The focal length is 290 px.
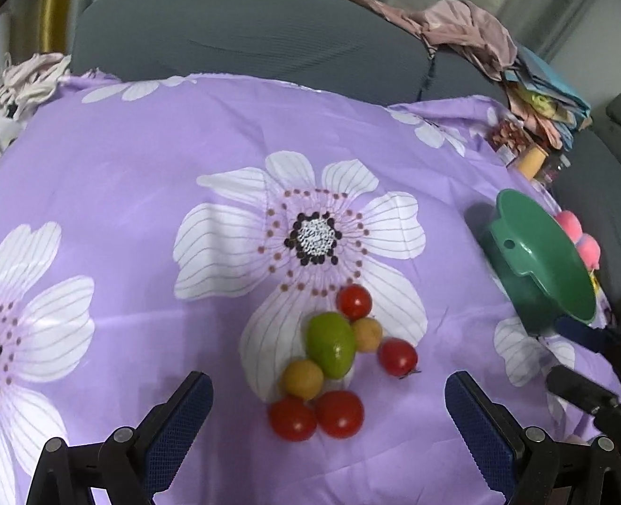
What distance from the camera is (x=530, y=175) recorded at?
65.2cm

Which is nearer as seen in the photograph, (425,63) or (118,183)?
(118,183)

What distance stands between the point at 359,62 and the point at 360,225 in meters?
0.440

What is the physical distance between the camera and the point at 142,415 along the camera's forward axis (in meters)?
0.125

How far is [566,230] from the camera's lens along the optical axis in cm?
48.8

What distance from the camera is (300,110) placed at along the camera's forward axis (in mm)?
397

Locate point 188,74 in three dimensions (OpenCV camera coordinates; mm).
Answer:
(-228, -336, 430)

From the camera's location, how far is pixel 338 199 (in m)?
0.258

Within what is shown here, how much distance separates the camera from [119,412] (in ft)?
0.400

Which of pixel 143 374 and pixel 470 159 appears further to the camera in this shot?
pixel 470 159

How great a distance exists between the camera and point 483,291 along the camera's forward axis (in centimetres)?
25.0

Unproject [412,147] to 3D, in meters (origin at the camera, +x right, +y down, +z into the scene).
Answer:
(0.163, -0.177, 0.437)

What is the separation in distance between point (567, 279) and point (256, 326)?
0.428 metres

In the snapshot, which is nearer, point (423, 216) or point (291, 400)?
point (291, 400)

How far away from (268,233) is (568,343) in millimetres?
432

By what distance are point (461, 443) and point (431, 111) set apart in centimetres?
63.8

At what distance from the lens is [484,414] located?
0.066m

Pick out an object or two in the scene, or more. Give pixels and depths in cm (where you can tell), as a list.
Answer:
- pink toy [578, 236]: 47.5 cm
- green fruit [331, 345]: 17.6 cm
- grey sofa [248, 38]
- bowl [545, 269]: 33.7 cm
